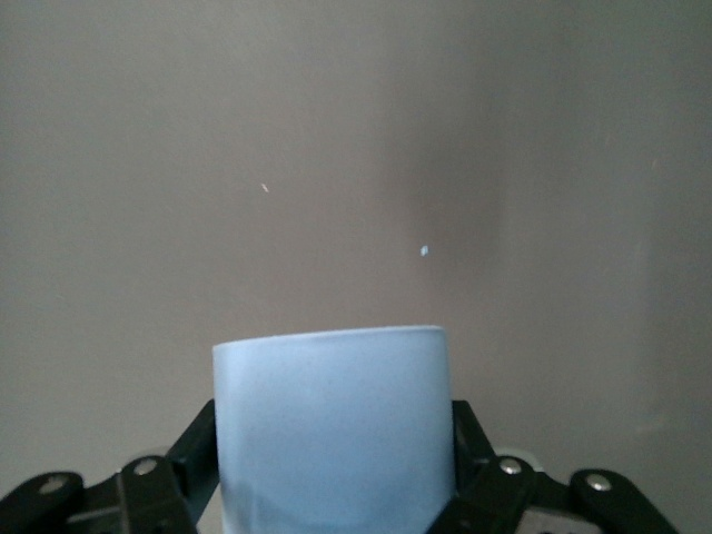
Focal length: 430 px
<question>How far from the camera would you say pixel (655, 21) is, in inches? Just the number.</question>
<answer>14.8</answer>
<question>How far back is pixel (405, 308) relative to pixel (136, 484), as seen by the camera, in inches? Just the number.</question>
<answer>11.0</answer>
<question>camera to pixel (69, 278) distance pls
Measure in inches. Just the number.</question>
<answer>14.8</answer>
